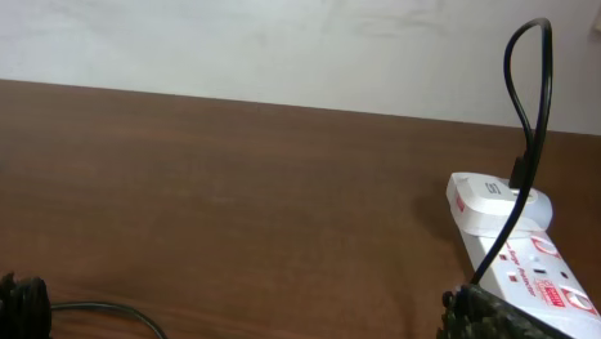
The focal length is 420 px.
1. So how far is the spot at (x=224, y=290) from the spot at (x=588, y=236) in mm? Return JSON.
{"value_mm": 345}
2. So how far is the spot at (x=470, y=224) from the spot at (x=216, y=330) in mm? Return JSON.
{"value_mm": 218}
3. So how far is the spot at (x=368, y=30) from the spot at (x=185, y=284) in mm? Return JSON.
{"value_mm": 415}
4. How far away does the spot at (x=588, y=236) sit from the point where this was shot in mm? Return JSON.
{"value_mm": 425}
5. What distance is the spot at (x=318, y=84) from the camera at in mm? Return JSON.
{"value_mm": 612}
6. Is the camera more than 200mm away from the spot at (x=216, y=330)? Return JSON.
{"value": true}
